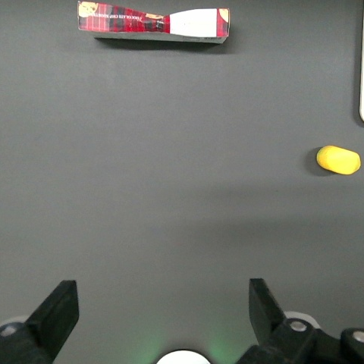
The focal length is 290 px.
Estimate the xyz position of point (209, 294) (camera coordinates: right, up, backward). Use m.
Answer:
(0.063, -0.256, -0.663)

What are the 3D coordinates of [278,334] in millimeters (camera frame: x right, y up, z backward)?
(33, -52, -99)

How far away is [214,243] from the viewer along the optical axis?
636 mm

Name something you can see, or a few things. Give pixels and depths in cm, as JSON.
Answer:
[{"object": "red cookie box", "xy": [153, 21], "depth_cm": 45.4}, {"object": "yellow fruit", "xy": [339, 161], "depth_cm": 53.0}]

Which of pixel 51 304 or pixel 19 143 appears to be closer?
pixel 51 304

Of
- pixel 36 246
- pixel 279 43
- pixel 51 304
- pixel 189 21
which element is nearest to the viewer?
pixel 51 304

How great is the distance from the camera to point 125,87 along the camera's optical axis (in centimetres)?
56.4

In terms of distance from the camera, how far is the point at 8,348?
0.305 ft

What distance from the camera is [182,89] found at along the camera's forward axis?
56.2cm

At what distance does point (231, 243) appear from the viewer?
0.635m

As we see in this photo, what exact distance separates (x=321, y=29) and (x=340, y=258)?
1.538ft

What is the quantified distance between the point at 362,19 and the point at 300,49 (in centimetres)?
11.7

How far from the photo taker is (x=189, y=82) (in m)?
0.558

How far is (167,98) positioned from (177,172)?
14.5cm

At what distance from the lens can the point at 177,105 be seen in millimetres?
568

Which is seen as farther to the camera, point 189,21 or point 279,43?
point 279,43

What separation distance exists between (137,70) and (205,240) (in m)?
0.373

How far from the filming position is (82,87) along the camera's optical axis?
1.848 feet
